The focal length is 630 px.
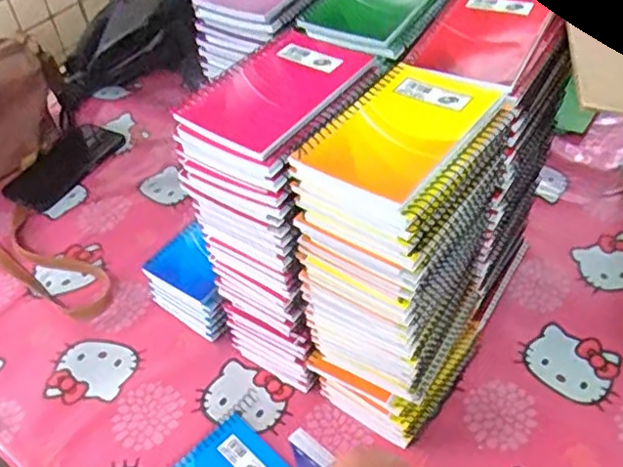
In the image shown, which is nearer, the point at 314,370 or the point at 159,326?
the point at 314,370

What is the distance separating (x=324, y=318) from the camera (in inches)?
19.26

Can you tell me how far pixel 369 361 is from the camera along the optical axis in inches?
19.56

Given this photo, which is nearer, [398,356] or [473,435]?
[398,356]

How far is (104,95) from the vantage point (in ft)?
3.204

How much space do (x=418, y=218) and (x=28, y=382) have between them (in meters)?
0.452

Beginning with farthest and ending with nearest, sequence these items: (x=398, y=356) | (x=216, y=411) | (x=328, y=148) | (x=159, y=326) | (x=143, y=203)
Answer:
(x=143, y=203) > (x=159, y=326) > (x=216, y=411) > (x=398, y=356) > (x=328, y=148)

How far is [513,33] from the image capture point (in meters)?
0.491

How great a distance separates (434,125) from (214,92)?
0.158m

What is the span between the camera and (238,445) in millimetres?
559

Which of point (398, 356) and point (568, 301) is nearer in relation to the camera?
point (398, 356)

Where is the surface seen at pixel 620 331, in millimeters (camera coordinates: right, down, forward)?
(300, 95, 615)

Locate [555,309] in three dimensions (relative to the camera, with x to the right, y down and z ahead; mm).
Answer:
(246, 76, 640)

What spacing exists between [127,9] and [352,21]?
0.585 meters

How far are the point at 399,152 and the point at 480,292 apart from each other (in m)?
0.259

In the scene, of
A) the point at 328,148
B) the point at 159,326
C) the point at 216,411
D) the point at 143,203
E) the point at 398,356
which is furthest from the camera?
the point at 143,203

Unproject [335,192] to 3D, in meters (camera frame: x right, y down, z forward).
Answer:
(0.015, -0.025, 0.392)

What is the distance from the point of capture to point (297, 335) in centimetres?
56.0

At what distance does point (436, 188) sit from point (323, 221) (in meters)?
0.079

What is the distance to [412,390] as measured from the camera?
0.510 m

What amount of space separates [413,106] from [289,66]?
0.345ft

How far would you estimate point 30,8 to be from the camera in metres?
0.958

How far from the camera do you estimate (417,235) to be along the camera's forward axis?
14.79 inches
